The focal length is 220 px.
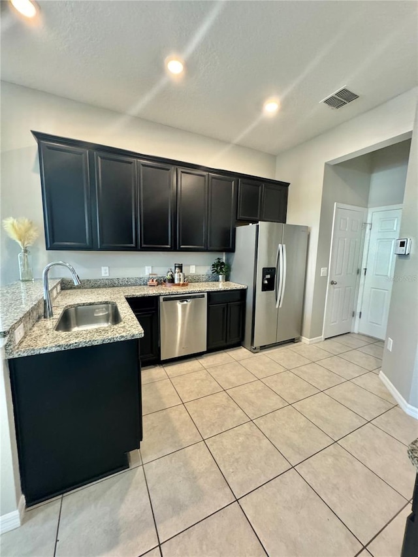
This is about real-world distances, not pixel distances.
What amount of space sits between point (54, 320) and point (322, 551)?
6.53ft

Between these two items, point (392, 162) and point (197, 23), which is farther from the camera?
point (392, 162)

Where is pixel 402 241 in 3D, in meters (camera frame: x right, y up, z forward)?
(1.91, 0.37, 2.19)

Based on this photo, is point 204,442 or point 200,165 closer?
point 204,442

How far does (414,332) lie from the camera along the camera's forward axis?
80.4 inches

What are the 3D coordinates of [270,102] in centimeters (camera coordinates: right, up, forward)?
(69, 198, 250)

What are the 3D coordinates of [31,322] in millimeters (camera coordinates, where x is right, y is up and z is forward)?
(-1112, -274, 1396)

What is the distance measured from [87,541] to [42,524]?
278 millimetres

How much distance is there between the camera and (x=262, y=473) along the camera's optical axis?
1.45 meters

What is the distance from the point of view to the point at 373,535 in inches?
45.3

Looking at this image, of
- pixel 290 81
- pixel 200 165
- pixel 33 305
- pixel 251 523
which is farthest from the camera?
pixel 200 165

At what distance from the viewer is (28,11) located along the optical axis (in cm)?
157

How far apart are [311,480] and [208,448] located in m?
0.69

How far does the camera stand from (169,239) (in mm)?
2908

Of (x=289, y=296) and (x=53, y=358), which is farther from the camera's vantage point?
(x=289, y=296)

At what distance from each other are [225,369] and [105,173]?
2.65m

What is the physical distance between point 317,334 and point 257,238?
188cm

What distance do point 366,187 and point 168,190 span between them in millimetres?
3243

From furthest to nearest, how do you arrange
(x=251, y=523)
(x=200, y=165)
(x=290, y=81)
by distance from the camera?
1. (x=200, y=165)
2. (x=290, y=81)
3. (x=251, y=523)

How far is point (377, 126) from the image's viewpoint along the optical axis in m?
2.54

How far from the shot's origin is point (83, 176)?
7.84 ft

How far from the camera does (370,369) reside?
278 cm

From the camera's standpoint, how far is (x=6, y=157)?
7.61 ft
